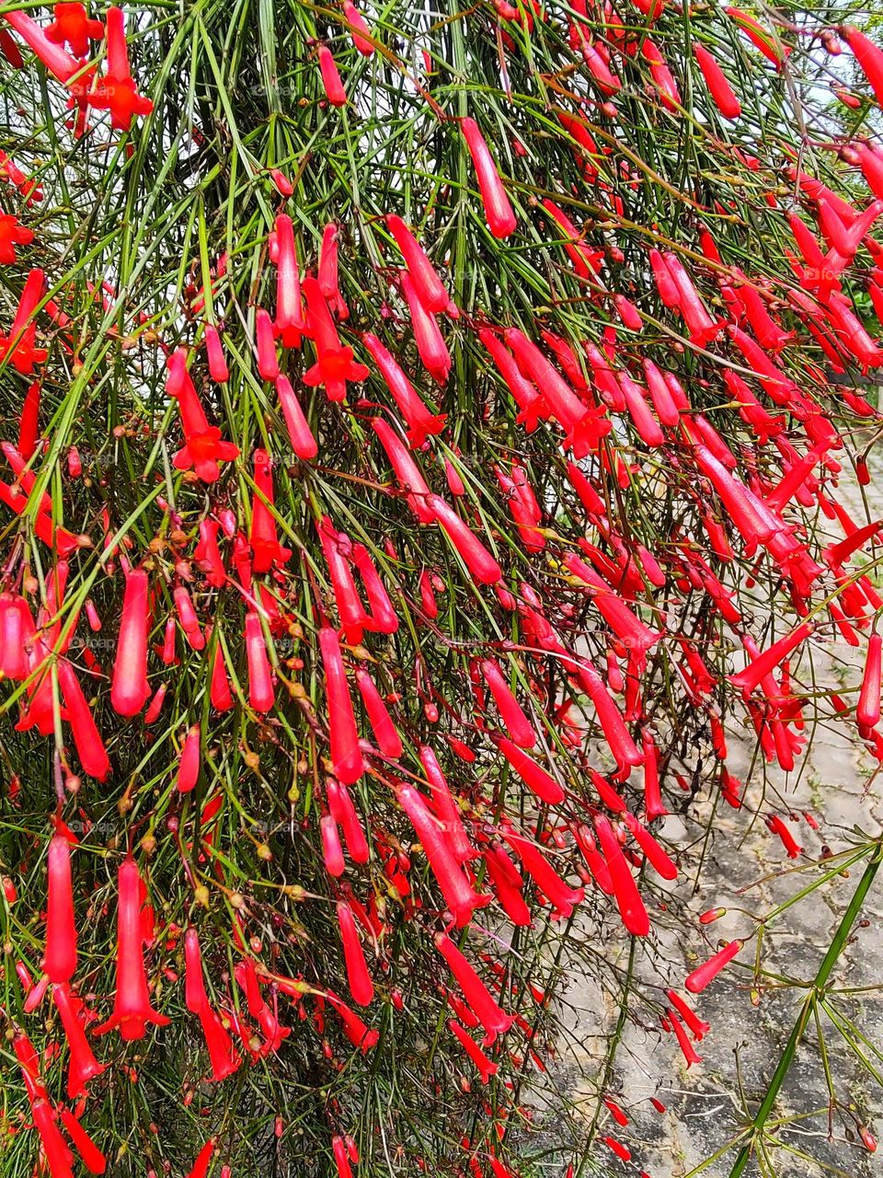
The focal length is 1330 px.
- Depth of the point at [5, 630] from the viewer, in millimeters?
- 193 mm.
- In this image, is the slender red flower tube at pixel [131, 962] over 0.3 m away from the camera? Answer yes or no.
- No.
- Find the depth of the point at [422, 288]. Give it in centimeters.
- 20.6 cm.
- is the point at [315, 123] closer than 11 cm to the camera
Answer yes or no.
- No.
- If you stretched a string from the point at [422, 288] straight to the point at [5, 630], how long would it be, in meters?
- 0.081 m.
